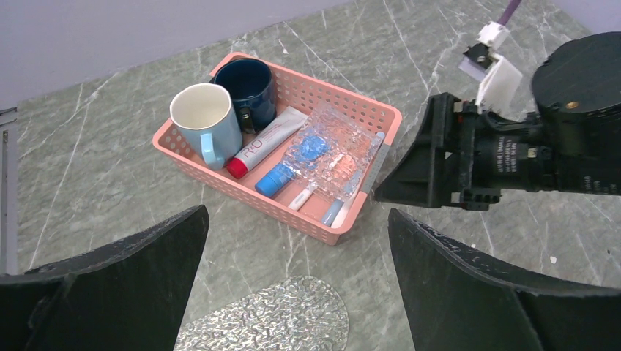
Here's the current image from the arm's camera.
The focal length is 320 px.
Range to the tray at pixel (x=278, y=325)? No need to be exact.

39 cm.

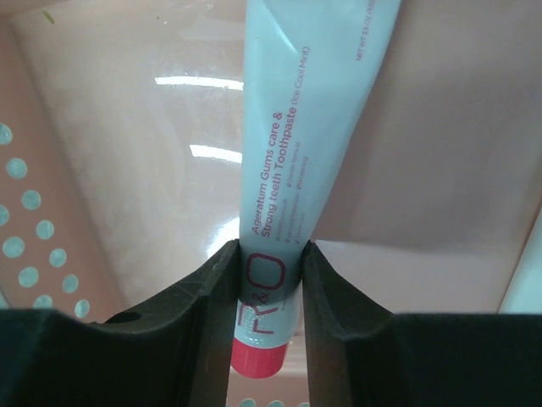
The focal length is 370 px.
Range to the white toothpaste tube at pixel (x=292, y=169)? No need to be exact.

12 cm.

